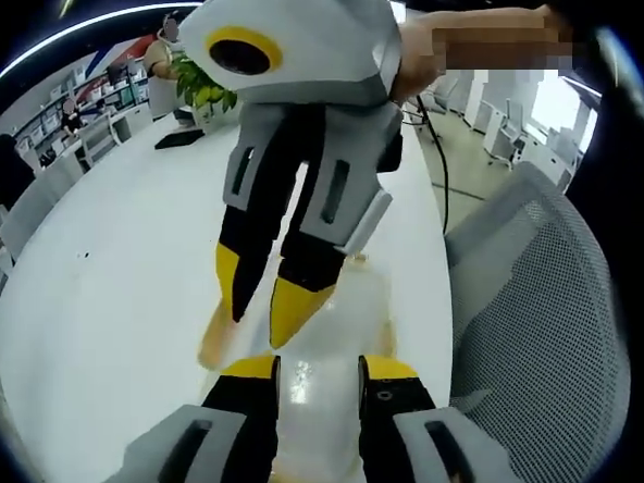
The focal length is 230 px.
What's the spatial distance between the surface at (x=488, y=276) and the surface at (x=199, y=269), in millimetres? roughly 367 millimetres
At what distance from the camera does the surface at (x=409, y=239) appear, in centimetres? About 30.0 centimetres from the camera.
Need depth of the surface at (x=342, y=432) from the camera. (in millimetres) Around 145 millimetres.
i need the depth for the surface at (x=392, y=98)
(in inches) Roughly 3.2 inches from the viewpoint.
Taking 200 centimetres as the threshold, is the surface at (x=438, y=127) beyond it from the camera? Yes
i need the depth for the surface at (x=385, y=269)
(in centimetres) 26.5 centimetres.
